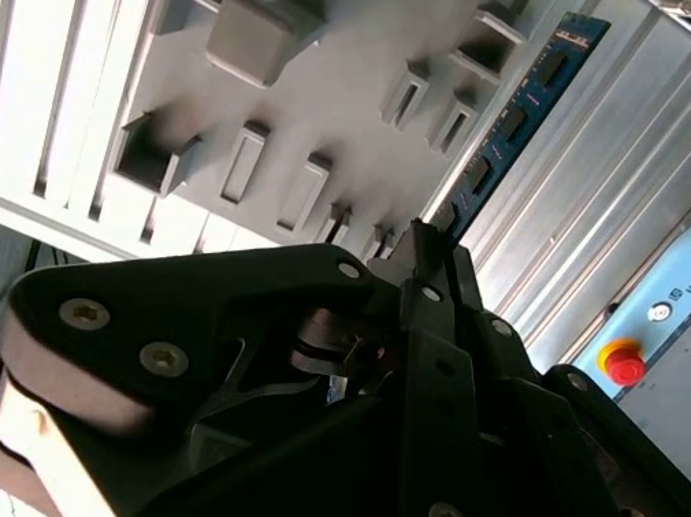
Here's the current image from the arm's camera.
The physical width of the red button comes out to 0.030 m.
From the lens, the red button is about 0.418 m away.
